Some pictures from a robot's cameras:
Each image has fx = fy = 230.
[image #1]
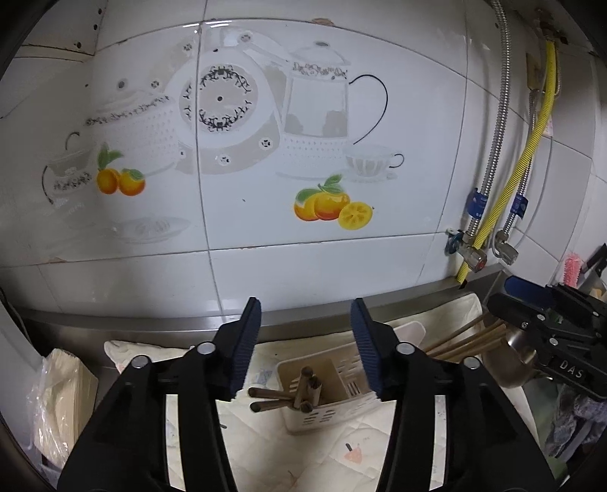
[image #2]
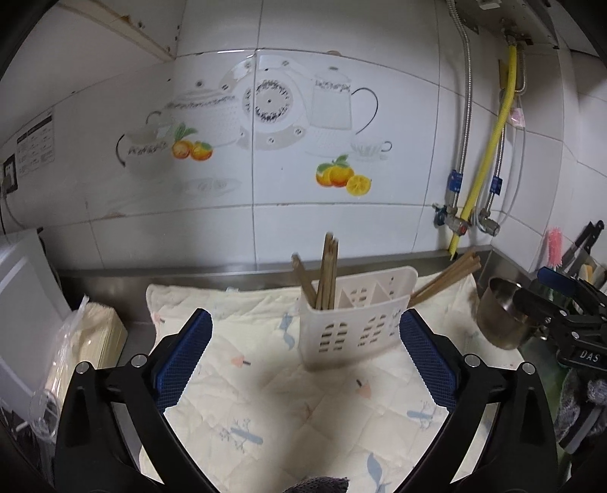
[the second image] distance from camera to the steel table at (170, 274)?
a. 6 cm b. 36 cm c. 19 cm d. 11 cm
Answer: b
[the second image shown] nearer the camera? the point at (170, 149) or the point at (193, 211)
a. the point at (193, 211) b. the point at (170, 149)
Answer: b
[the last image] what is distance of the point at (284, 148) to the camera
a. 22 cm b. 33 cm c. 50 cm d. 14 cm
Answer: b
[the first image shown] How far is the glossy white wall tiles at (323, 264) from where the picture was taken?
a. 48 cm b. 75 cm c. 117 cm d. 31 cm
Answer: d
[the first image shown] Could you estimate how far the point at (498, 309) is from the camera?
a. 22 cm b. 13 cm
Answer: b
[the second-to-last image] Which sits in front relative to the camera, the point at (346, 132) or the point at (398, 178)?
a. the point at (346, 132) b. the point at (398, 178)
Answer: a
